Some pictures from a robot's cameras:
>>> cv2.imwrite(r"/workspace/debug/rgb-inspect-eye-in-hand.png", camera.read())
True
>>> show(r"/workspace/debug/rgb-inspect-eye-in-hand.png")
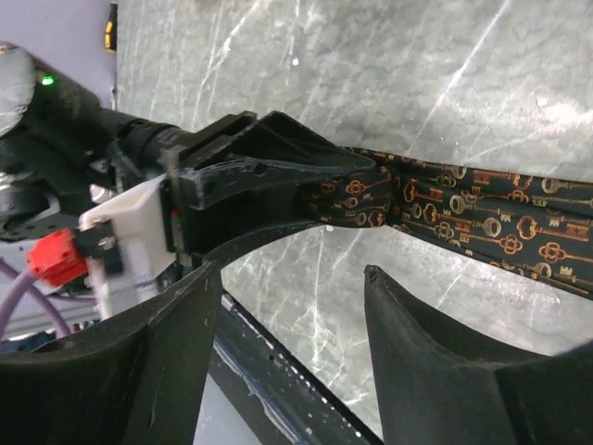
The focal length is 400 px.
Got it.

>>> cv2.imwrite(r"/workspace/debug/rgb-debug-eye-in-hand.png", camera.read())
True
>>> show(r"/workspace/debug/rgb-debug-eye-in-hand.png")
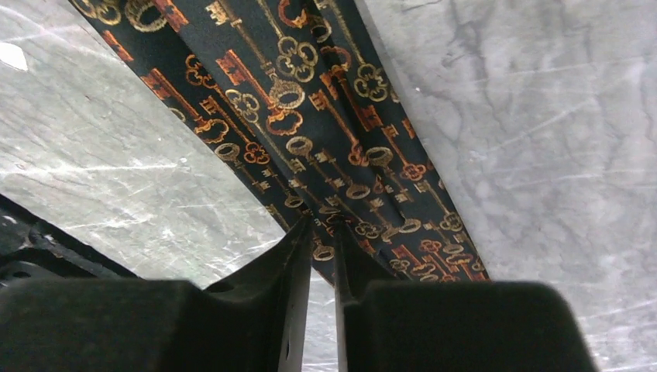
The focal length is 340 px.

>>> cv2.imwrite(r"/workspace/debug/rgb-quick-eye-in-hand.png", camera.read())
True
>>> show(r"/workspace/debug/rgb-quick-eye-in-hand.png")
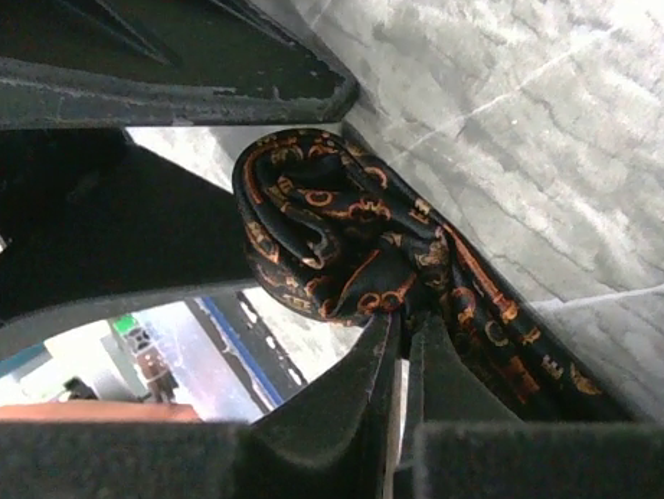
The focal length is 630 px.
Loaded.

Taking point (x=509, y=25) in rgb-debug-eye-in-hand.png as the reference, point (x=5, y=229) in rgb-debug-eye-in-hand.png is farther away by 7.1cm.
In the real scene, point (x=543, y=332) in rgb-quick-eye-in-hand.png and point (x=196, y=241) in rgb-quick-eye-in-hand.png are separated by 11.6cm, point to point.
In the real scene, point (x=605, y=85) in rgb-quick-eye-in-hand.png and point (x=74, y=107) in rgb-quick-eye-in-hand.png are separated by 9.5cm, point to point.
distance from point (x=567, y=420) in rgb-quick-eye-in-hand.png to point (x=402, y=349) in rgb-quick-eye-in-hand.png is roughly 3.6cm
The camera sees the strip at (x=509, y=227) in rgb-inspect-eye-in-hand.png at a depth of 20.5cm.
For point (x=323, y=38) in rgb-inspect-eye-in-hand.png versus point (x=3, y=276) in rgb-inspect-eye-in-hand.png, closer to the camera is point (x=323, y=38) in rgb-inspect-eye-in-hand.png.
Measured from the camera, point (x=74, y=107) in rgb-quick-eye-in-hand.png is 12.4cm away.
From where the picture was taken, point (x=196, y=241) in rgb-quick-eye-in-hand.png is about 20.2cm away.
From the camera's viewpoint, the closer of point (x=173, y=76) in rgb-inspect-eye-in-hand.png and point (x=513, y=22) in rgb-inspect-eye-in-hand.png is point (x=513, y=22) in rgb-inspect-eye-in-hand.png.
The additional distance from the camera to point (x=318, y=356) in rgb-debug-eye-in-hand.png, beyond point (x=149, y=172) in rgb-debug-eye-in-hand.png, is 14.2cm.
